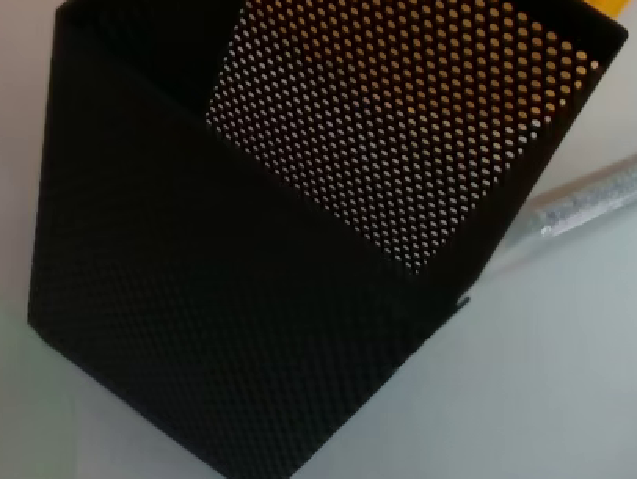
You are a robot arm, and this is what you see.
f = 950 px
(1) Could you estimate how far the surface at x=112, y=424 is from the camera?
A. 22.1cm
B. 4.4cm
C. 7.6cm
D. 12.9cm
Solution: A
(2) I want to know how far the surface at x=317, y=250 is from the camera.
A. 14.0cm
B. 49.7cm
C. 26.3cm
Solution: A
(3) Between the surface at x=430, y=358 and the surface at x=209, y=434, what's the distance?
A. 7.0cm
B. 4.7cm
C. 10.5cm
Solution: A
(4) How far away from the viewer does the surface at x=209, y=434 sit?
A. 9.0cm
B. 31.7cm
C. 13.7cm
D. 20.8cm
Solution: D
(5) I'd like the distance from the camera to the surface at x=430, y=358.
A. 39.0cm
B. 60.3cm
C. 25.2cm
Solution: C
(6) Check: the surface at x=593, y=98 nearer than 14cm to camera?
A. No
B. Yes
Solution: A
